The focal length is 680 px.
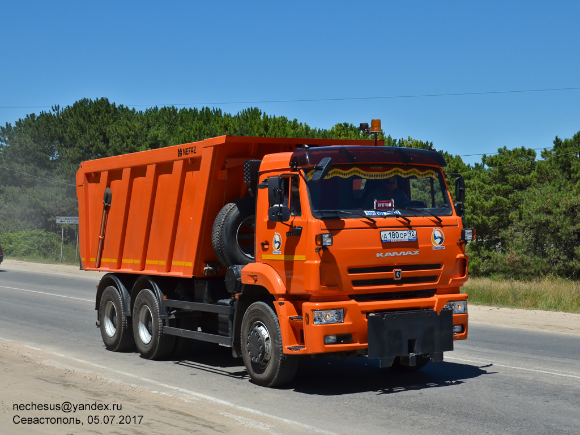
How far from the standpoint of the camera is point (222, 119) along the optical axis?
149 ft

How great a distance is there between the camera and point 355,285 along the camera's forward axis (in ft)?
24.6

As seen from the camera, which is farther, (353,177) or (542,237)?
(542,237)

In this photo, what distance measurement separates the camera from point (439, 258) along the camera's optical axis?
313 inches

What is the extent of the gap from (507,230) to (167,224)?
75.0 feet

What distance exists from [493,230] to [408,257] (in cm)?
2620

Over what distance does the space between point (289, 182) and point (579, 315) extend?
435 inches

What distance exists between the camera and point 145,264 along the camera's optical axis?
35.0 feet

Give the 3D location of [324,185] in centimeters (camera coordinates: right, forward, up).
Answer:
(38, 760, 36)

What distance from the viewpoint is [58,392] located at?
24.5ft

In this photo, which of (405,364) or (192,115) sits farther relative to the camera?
(192,115)

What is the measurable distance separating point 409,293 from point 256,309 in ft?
5.93

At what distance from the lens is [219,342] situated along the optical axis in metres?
8.98

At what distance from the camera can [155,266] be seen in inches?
408

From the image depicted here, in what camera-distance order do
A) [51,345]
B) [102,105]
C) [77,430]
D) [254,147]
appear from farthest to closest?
[102,105]
[51,345]
[254,147]
[77,430]

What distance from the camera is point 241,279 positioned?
8523 millimetres

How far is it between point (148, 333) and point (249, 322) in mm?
2975

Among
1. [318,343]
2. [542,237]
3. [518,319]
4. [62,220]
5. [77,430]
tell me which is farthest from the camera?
[62,220]

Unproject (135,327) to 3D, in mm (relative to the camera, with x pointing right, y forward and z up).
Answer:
(-2462, 10836, -1742)

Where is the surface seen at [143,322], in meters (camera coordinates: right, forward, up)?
(-2.30, 10.69, -1.64)

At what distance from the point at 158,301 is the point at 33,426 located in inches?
167

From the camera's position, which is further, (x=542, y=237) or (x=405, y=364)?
(x=542, y=237)

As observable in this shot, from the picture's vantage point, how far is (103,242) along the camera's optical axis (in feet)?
39.5
